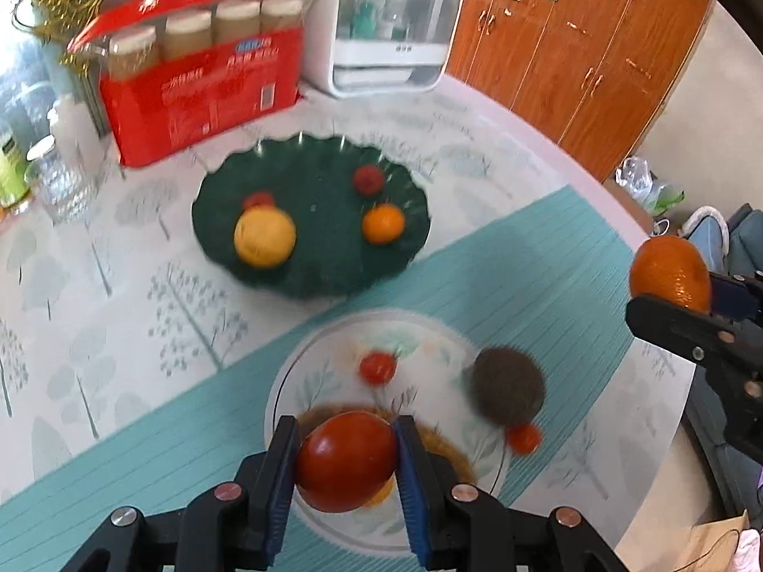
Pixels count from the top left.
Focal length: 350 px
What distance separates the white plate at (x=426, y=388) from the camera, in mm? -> 281 millimetres.
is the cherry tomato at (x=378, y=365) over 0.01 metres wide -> Yes.
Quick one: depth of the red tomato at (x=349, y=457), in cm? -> 9.9 centimetres.
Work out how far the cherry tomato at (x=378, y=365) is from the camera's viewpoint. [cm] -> 26.3 centimetres.
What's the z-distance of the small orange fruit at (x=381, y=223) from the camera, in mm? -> 307 millimetres.
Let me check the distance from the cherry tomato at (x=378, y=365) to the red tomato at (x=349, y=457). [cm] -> 16.6 centimetres.
